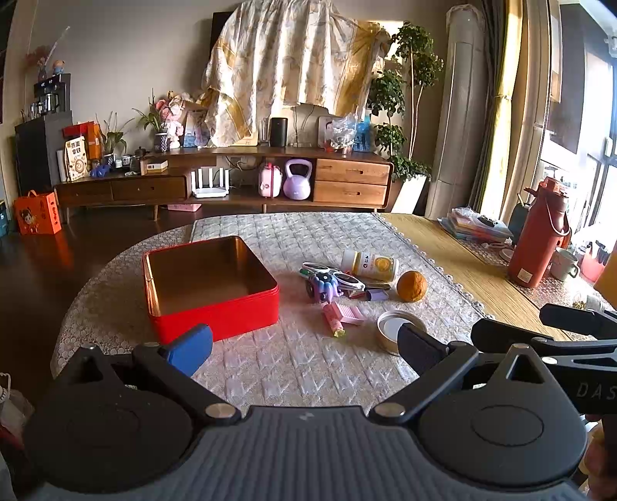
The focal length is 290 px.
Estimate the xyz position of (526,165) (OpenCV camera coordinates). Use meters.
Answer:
(1.530, -0.633, 1.492)

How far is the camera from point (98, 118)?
1657 mm

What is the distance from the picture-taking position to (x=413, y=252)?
2.166ft

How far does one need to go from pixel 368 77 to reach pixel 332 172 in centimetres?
74.3

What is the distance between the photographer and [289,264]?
0.57 meters

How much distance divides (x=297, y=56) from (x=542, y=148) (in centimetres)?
176.9

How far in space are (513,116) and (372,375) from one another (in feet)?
6.60

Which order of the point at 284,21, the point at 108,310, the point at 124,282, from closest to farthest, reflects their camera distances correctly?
the point at 108,310, the point at 124,282, the point at 284,21

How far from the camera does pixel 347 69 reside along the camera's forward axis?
1686 millimetres

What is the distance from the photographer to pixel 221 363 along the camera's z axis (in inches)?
13.34

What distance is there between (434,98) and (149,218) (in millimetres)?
2269

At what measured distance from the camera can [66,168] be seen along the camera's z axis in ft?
4.96

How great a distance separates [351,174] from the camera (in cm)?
181.7

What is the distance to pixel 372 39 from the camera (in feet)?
5.18

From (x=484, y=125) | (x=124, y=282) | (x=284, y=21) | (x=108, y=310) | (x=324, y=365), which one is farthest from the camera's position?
(x=484, y=125)

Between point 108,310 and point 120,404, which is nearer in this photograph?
point 120,404

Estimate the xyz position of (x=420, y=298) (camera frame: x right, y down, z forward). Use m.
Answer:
(0.199, 0.071, 0.468)

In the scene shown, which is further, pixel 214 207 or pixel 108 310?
pixel 214 207

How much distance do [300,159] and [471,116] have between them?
1.24 meters

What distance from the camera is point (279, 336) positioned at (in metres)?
0.39

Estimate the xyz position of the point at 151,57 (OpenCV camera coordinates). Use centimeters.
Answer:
(-113.3, -146.9, 151.6)

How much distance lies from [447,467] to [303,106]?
215.9 centimetres
